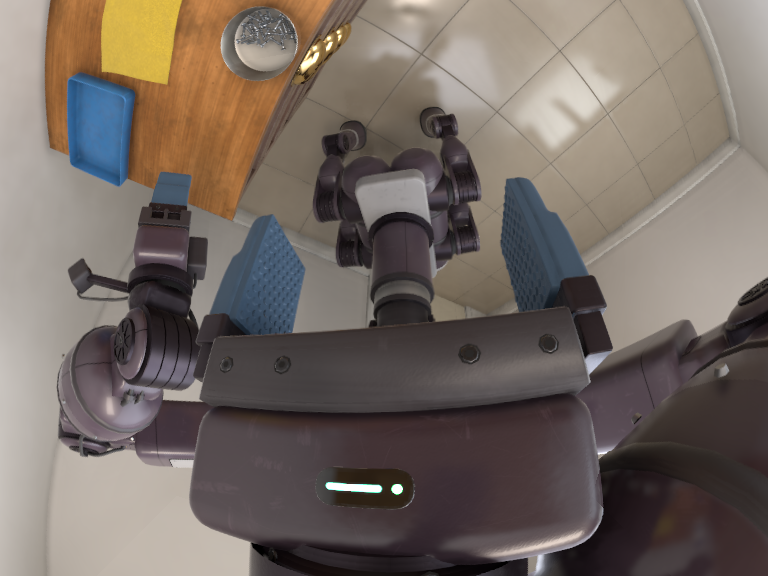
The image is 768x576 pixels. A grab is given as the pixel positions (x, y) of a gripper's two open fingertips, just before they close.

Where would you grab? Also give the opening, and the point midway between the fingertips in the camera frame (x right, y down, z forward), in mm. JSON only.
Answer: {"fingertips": [[111, 97], [123, 72]], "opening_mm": 57, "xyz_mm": [-418, -318, 273]}

